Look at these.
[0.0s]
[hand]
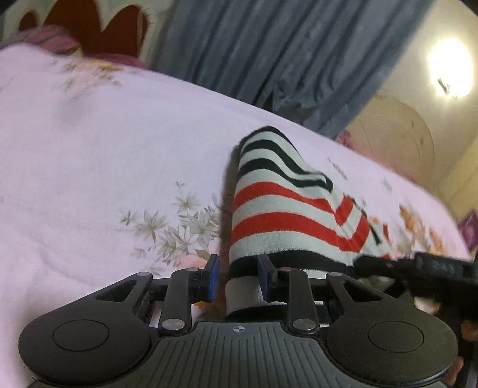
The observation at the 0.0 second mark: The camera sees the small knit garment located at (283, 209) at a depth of 187 millimeters.
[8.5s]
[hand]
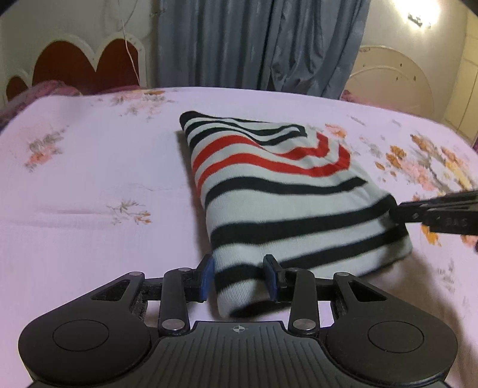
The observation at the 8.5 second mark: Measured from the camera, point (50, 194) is 215 millimeters away.
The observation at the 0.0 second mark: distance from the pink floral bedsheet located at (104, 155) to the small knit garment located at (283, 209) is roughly 188 millimeters
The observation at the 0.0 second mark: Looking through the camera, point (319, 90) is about 1227 millimeters away.
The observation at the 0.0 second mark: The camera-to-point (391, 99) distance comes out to 1360 millimeters.
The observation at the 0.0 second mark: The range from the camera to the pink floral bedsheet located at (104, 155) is 201 millimeters.
